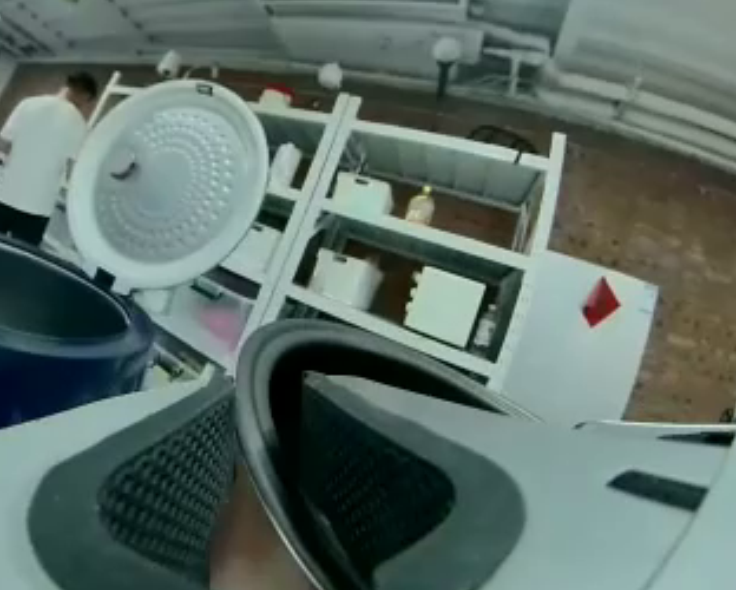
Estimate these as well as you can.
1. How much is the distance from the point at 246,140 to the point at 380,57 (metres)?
Around 2.099 m.
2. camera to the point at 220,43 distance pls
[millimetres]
2552 mm, roughly.
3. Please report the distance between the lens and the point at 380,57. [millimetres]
That's 1970 mm.
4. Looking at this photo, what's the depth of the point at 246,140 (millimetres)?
347 mm.
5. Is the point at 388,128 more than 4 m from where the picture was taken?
No.
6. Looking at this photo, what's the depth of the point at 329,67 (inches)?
Roughly 63.7 in.
